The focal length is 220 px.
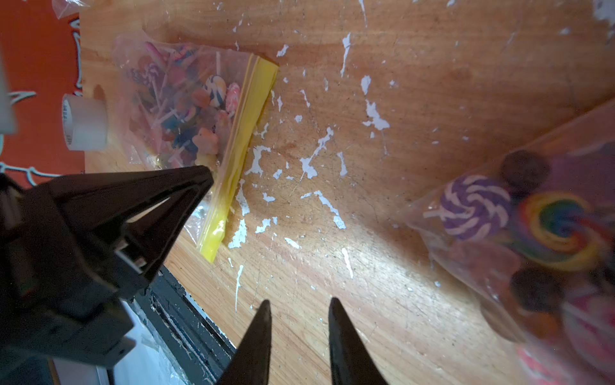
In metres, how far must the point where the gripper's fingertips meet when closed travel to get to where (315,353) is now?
0.10

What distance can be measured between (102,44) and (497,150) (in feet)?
1.88

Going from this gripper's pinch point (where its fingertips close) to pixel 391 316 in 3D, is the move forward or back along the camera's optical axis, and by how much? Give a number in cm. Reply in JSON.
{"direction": "forward", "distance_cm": 3.8}

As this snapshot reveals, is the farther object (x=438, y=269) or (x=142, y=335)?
(x=142, y=335)

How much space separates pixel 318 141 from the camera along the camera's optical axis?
152 millimetres

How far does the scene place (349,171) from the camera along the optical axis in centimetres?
14.1

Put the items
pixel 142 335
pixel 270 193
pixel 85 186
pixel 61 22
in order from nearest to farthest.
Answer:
pixel 85 186 → pixel 270 193 → pixel 142 335 → pixel 61 22

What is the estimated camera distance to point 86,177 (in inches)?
4.76

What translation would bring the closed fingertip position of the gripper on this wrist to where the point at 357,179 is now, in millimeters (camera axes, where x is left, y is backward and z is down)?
(-36, -43, -55)

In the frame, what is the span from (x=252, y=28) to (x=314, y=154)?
0.373 ft

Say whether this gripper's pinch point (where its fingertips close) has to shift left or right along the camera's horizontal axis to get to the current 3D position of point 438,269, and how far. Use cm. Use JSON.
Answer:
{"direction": "right", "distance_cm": 7.4}

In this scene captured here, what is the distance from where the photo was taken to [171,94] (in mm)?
223

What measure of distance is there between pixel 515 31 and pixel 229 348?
325 mm

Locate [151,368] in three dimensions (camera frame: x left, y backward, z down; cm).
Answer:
(26.6, -38.3, 30.1)

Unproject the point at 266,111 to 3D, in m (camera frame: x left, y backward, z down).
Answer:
(0.028, -0.177, -0.058)

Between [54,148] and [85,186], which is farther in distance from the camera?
[54,148]

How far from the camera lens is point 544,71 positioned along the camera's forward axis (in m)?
0.09

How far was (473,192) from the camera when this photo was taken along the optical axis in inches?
3.78

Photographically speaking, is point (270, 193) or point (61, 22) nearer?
point (270, 193)

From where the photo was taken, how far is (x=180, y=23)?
0.24 meters

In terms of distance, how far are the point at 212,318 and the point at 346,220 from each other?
211 mm

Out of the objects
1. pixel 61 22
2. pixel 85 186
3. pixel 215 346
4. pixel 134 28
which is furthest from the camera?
pixel 61 22

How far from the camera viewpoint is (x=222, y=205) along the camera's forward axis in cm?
21.0

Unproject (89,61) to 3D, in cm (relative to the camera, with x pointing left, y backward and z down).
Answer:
(42.6, -43.3, -23.7)

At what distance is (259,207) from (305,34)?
12.9 cm

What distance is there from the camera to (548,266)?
0.252 feet

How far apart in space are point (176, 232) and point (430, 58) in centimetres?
19.7
